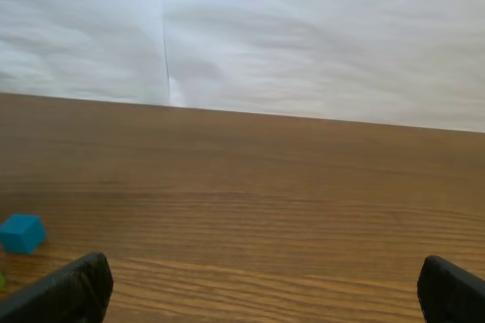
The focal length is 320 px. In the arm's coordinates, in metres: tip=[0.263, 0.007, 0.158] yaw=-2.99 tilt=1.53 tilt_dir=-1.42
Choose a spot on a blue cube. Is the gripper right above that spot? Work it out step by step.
Blue cube: at (21, 233)
Where the gripper would land: below the image
Offset right in the image ≈ -0.226 m
Offset up in the image ≈ 0.158 m
Image right, in the arm's axes = (cos(yaw), sin(yaw)) = (cos(-2.99), sin(-2.99)) = (-0.989, -0.151)
Image up, in the arm's axes = (-sin(yaw), cos(yaw)) = (0.151, -0.989)
Move = offset right · image right + offset up · image up = -0.226 · (-0.989, -0.151) + 0.158 · (0.151, -0.989) = (0.247, -0.122) m
Goal = tip + move = (0.263, 0.007) + (0.247, -0.122) = (0.510, -0.115) m
Distance to move = √(0.247² + (-0.122)²) = 0.275 m
Lined up (within 0.02 m)? 0.275 ≥ 0.02, so no
